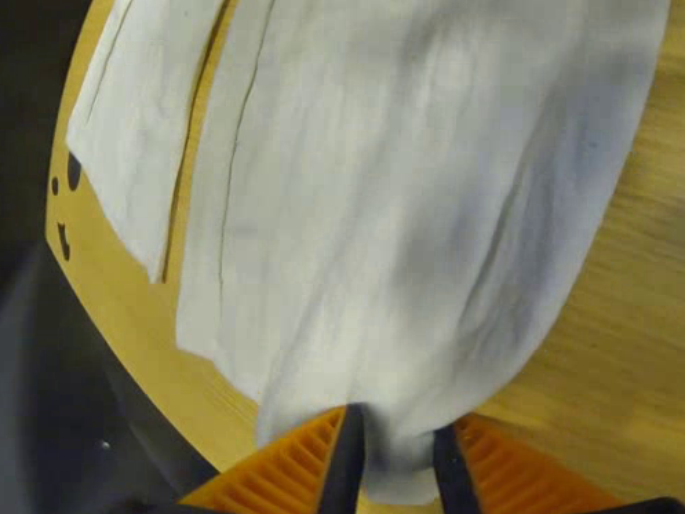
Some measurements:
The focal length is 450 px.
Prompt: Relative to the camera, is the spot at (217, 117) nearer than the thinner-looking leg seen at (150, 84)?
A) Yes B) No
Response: A)

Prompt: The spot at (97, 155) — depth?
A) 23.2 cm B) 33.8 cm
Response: B)

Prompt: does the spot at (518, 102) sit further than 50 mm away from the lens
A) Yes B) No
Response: A)

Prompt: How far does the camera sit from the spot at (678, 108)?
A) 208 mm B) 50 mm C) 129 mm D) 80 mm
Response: D)

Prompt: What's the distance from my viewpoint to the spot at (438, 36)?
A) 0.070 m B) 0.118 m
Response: B)

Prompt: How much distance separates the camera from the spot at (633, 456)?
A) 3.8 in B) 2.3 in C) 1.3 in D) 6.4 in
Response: A)

